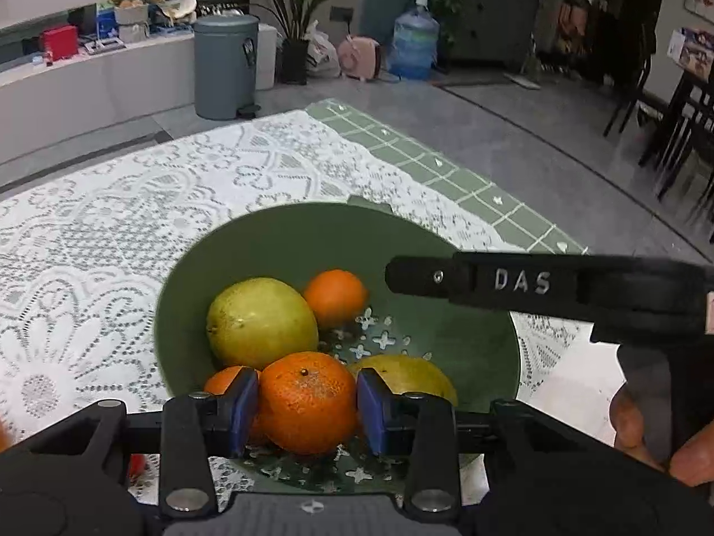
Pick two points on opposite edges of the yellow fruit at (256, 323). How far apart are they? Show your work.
Real span ~ 6.3 cm
Edges: (209, 341), (308, 305)
Span in the image = sqrt((308 - 209)**2 + (341 - 305)**2) = 105 px
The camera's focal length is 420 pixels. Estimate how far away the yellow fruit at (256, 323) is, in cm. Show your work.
Depth = focal length * real span / span in the image = 420 * 6.3 / 105 = 25.2 cm
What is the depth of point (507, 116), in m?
2.027
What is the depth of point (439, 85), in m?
2.250
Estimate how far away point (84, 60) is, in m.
1.239
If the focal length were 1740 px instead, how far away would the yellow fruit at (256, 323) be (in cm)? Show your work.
Depth = focal length * real span / span in the image = 1740 * 6.3 / 105 = 104.4 cm
